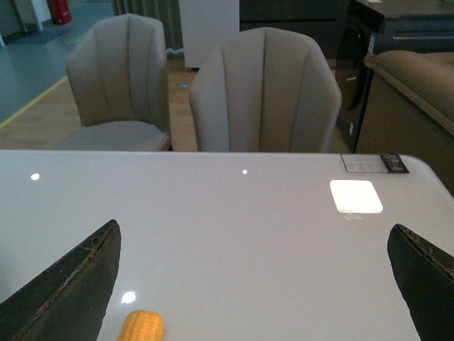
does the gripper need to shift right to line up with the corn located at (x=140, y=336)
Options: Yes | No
No
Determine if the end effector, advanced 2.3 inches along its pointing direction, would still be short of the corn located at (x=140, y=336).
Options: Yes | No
Yes
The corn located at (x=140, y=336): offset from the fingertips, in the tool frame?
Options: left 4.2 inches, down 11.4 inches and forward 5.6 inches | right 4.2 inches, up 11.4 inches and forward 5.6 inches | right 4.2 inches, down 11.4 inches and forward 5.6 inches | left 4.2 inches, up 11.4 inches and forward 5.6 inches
left 4.2 inches, down 11.4 inches and forward 5.6 inches
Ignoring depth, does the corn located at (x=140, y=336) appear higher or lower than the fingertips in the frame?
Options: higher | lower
lower
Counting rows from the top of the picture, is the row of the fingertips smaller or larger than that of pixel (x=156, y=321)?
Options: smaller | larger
smaller
